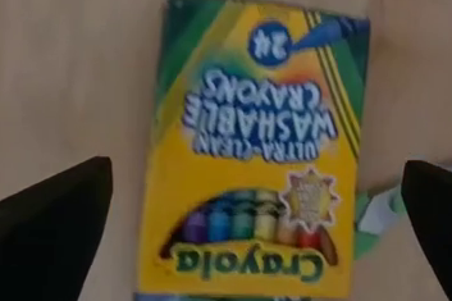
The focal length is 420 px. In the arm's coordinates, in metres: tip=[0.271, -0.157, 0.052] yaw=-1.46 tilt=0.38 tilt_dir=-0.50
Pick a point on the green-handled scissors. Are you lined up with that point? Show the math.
Green-handled scissors: pixel (380, 206)
Where the gripper would land: (229, 158)
Offset right in the image ≈ 0.084 m
Offset up in the image ≈ -0.032 m
Image right, in the arm's axes = (cos(yaw), sin(yaw)) = (cos(-1.46), sin(-1.46)) = (0.111, -0.994)
Image up, in the arm's axes = (-sin(yaw), cos(yaw)) = (0.994, 0.111)
Move = offset right × image right + offset up × image up = 0.084 × (0.111, -0.994) + (-0.032) × (0.994, 0.111) = (-0.022, -0.087) m
New position = tip + move = (0.271, -0.157) + (-0.022, -0.087) = (0.249, -0.244) m
Distance to move = √((-0.022)² + (-0.087)²) = 0.090 m
Lined up (within 0.02 m)? 0.090 ≥ 0.02, so no
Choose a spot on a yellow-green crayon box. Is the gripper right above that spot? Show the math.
Yellow-green crayon box: pixel (246, 229)
Where the gripper would land: (229, 158)
Offset right in the image ≈ 0.006 m
Offset up in the image ≈ -0.026 m
Image right, in the arm's axes = (cos(yaw), sin(yaw)) = (cos(-1.46), sin(-1.46)) = (0.111, -0.994)
Image up, in the arm's axes = (-sin(yaw), cos(yaw)) = (0.994, 0.111)
Move = offset right × image right + offset up × image up = 0.006 × (0.111, -0.994) + (-0.026) × (0.994, 0.111) = (-0.025, -0.009) m
New position = tip + move = (0.271, -0.157) + (-0.025, -0.009) = (0.246, -0.166) m
Distance to move = √((-0.025)² + (-0.009)²) = 0.027 m
Lined up (within 0.02 m)? 0.027 ≥ 0.02, so no
